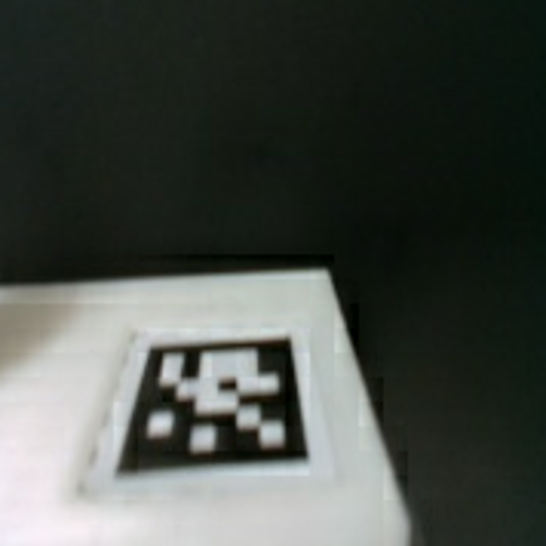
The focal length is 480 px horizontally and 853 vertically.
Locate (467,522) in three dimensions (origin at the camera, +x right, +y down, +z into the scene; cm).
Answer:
(4.0, 2.9, 10.1)

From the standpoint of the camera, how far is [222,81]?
0.084 meters

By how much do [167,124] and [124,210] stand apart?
0.47 inches

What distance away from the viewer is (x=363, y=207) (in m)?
0.089

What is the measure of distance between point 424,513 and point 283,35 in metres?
0.060

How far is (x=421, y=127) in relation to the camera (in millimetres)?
88

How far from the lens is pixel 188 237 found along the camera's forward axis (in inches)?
3.47

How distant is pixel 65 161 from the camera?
3.35 inches

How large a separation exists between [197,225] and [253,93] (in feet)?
0.055

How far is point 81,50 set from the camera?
0.082 m

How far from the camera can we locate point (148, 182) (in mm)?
86

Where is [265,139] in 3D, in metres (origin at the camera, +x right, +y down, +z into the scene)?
(-0.001, -0.013, 0.086)

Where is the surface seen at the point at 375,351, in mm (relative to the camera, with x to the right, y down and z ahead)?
(20, 8, 94)

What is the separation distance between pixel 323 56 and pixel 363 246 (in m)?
0.021

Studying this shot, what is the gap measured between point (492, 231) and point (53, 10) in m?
0.081

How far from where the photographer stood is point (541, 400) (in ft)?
0.319

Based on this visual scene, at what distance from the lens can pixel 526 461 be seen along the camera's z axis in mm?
99

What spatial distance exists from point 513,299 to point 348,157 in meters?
0.036
